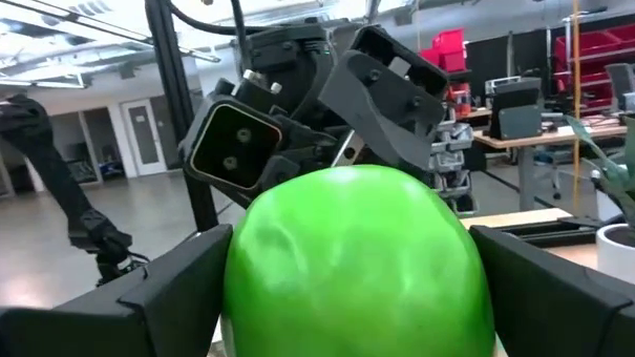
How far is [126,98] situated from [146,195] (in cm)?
149.2

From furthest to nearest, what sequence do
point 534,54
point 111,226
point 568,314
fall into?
1. point 534,54
2. point 111,226
3. point 568,314

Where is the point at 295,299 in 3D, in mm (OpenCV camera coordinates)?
(-5, 26, 73)

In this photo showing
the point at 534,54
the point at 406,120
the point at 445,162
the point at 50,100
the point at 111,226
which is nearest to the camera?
the point at 406,120

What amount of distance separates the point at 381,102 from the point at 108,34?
18.424 feet

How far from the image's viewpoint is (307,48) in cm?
23.9

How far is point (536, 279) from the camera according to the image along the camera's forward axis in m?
0.074

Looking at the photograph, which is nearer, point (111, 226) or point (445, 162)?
point (111, 226)

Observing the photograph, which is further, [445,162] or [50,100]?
[50,100]

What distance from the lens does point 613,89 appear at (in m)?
3.329

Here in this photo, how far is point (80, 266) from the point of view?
311.2cm

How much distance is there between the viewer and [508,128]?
6.527ft

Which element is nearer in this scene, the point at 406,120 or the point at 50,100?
the point at 406,120

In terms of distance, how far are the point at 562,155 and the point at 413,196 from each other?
13.375 feet

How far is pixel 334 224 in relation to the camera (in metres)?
0.078

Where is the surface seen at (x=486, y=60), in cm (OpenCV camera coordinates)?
(206.4, -144.2, 413.6)

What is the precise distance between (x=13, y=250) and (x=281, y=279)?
5024 millimetres

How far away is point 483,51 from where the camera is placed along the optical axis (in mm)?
4137

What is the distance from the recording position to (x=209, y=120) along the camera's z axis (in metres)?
0.181

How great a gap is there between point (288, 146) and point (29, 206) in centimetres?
675.8

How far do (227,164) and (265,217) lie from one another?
114 millimetres

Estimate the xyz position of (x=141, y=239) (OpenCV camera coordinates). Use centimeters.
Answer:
(-174.6, 60.8, 331.8)

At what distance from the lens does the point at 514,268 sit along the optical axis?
81 millimetres
